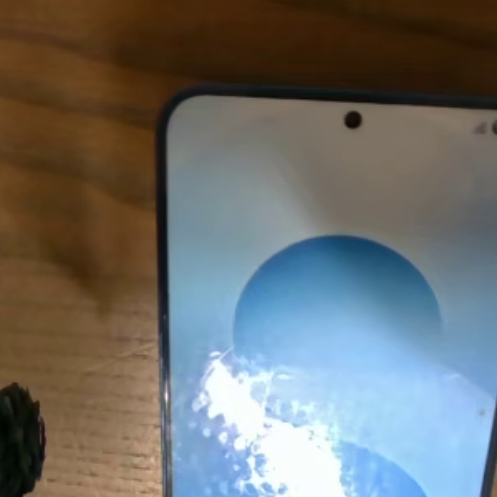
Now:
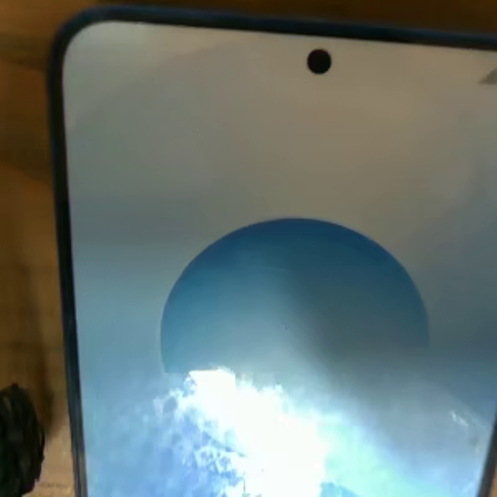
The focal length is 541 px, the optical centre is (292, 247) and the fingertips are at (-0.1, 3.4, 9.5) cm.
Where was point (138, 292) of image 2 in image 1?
[216, 293]
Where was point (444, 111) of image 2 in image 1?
[445, 154]
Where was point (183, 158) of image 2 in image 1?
[252, 192]
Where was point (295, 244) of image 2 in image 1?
[339, 255]
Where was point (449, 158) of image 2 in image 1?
[451, 189]
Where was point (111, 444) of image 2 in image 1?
[192, 416]
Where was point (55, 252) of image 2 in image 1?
[155, 264]
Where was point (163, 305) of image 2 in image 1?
[235, 304]
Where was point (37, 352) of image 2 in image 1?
[134, 344]
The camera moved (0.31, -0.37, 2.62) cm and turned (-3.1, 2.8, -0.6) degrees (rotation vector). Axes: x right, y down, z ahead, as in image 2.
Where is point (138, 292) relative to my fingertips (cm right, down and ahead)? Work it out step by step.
Match in image 1: (216, 293)
Lens distortion: small
Corrected for the turn = (216, 293) rotated by (3.1, -2.8, 0.6) degrees = (189, 263)
Parallax in x = 189 - 138 = 51 px
Pixels from centre = 189 - 292 = -103 px
Depth = (focal length × move right - pixels from centre × move ahead) / parallax = (541 × 0.31 - (-103) × 2.62) / 51 = (167.71 - (-269.86)) / 51 = 437.57 / 51 = 8.6 cm
Right of the camera = (x - centre x) × depth / focal length = (138 - 292) × 8.6 / 541 = -2.4 cm
Down from the camera = (y - centre y) × depth / focal length = (292 - 247) × 8.6 / 541 = 0.7 cm
From the fingertips = (right, down, depth) - fingertips = (-2.4, 0.7, 8.6) - (-0.1, 3.4, 9.5) = (-2.3, -2.7, -0.9) cm
Would closing now pinch that exact spot? no
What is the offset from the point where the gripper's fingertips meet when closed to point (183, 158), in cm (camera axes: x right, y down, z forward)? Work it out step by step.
Match in image 1: (252, 192)
Lens distortion: small
Corrected for the turn = (252, 192) rotated by (3.1, -2.8, 0.6) degrees = (226, 161)
Parallax in x = 226 - 183 = 43 px
Pixels from centre = 226 - 292 = -66 px
Depth = (focal length × move right - pixels from centre × move ahead) / parallax = (541 × 0.31 - (-66) × 2.62) / 43 = (167.71 - (-172.92)) / 43 = 340.63 / 43 = 7.9 cm
Right of the camera = (x - centre x) × depth / focal length = (183 - 292) × 7.9 / 541 = -1.6 cm
Down from the camera = (y - centre y) × depth / focal length = (158 - 247) × 7.9 / 541 = -1.3 cm
From the fingertips = (right, down, depth) - fingertips = (-1.6, -1.3, 7.9) - (-0.1, 3.4, 9.5) = (-1.5, -4.7, -1.6) cm
Would closing now pinch that exact spot? no
